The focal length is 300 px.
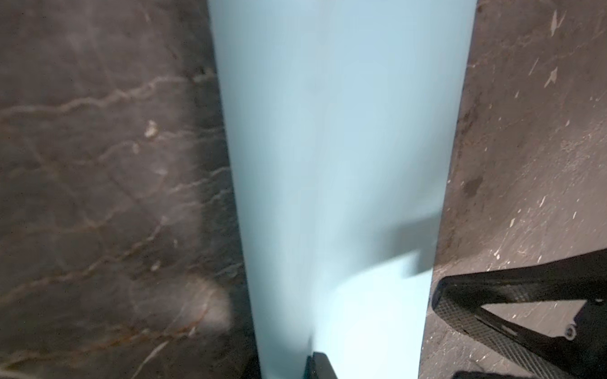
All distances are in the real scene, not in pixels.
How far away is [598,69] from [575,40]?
46mm

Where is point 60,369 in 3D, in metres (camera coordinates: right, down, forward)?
(-0.051, 0.035, 0.059)

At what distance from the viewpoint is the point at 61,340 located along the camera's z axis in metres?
0.057

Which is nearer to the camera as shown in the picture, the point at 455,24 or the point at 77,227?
the point at 77,227

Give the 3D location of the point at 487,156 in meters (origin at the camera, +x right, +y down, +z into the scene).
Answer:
(0.079, -0.013, 0.137)

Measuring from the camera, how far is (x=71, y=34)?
46mm

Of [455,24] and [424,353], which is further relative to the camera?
[424,353]

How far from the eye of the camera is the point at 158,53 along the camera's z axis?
54 mm

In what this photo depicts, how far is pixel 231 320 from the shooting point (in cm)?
8.2

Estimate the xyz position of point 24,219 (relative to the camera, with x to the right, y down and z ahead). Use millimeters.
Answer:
(-48, 5, 49)

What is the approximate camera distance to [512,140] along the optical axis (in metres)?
0.146

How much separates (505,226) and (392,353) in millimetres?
94

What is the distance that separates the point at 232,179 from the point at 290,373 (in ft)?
0.183

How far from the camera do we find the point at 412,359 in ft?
0.516

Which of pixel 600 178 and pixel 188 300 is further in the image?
pixel 600 178

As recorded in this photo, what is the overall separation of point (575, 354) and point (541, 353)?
1.5 cm

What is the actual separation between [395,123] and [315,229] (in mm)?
38

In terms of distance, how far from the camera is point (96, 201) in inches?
2.14

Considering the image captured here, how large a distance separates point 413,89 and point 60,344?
0.107 m

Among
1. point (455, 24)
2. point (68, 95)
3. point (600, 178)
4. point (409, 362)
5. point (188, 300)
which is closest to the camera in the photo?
point (68, 95)

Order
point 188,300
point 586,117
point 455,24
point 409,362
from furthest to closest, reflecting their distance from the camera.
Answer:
point 586,117
point 409,362
point 455,24
point 188,300

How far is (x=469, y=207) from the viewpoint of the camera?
0.142m

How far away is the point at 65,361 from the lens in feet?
0.194
